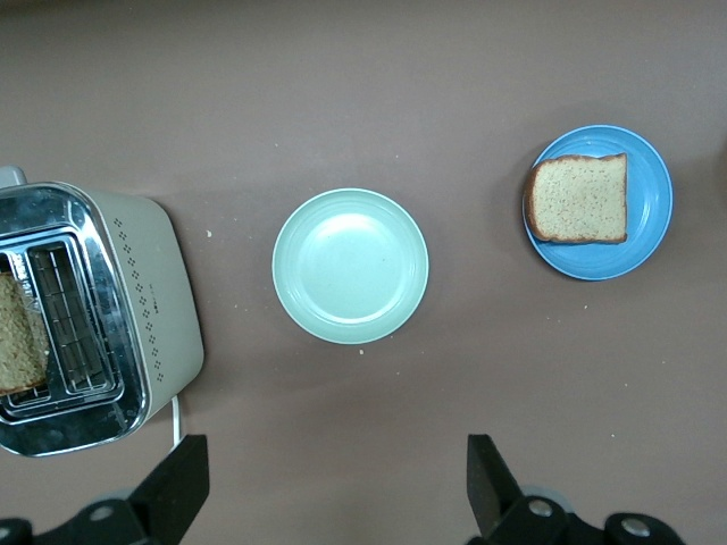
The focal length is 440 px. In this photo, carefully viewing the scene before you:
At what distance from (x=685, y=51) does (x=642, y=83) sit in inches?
2.65

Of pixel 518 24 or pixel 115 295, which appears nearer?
pixel 115 295

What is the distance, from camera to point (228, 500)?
1.993ft

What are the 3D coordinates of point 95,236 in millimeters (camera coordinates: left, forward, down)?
(244, 393, -36)

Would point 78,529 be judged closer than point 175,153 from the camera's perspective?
Yes

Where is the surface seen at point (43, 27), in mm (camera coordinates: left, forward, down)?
(399, 540, -308)

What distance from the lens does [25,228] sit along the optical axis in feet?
1.26

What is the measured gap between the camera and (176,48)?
0.55 meters

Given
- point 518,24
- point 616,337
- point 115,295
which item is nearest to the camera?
point 115,295

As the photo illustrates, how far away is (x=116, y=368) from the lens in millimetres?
406

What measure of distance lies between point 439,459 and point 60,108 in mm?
677

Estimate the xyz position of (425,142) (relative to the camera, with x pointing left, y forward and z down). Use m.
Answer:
(-0.075, 0.570, -0.175)

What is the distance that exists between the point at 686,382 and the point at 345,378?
0.48m

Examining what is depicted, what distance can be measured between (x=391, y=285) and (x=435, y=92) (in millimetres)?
255

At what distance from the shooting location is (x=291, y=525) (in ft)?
2.02

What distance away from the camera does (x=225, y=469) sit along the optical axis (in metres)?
0.60

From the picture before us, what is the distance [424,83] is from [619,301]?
0.39 meters

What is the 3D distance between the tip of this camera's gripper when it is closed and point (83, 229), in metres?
0.35

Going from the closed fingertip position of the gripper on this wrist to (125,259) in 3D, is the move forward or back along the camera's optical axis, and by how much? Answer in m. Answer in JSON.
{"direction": "forward", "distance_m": 0.253}

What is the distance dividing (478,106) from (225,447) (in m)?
0.57

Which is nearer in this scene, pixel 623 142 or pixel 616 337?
pixel 623 142

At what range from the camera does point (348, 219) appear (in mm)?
568

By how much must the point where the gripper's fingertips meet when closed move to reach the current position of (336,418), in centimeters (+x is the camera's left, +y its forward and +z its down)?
(3.1, 43.7, 13.1)

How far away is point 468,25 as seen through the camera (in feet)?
1.83

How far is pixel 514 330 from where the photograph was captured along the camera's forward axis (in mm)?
598

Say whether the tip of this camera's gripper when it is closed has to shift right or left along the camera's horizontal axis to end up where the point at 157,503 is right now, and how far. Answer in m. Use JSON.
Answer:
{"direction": "left", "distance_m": 0.045}

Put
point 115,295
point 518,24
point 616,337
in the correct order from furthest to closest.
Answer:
1. point 616,337
2. point 518,24
3. point 115,295
